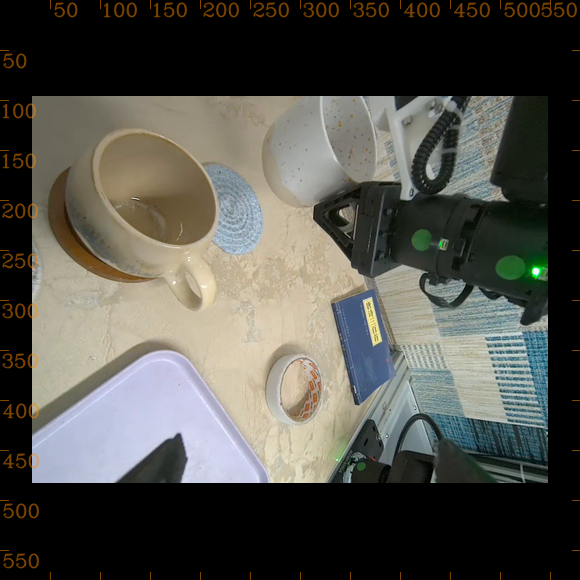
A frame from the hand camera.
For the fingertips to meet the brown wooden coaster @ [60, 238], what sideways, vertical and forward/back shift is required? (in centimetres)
left: 20.3, then up: 3.9, then forward: 15.5
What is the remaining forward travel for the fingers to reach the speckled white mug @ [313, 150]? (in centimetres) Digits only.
19.2
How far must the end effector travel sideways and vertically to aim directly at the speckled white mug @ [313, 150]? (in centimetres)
right: 0.7, then up: 10.0
